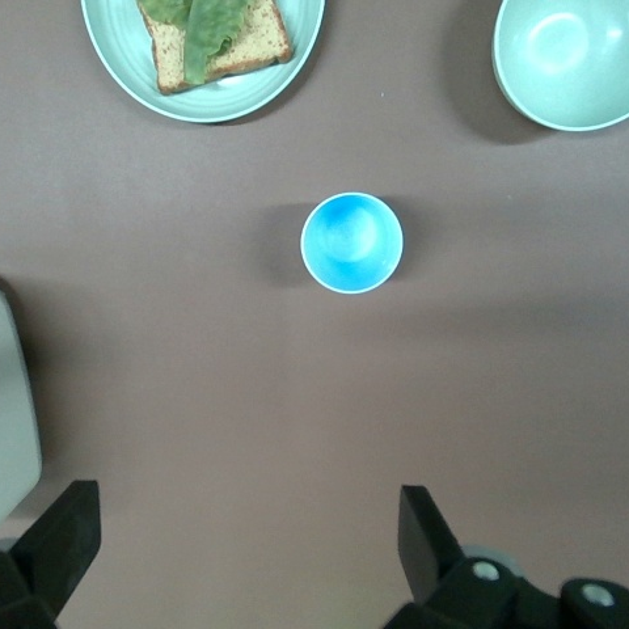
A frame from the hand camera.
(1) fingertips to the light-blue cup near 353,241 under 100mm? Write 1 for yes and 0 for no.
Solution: 0
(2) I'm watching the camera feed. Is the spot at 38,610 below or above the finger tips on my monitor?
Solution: below
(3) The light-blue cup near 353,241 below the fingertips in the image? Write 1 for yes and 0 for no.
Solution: 0
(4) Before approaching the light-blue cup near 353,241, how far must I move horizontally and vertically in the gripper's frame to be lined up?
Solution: 74mm right, then 107mm up
